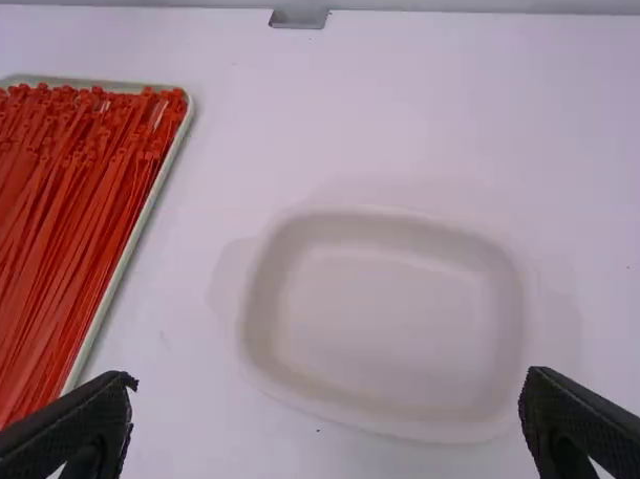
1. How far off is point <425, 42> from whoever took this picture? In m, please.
roughly 0.411 meters
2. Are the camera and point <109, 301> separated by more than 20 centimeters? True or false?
true
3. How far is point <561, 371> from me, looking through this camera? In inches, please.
roughly 10.6 inches
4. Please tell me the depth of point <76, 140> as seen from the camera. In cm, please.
roughly 41.2 centimeters
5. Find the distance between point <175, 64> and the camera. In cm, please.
roughly 45.3 centimeters
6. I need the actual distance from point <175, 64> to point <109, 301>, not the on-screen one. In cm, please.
roughly 27.0 centimeters
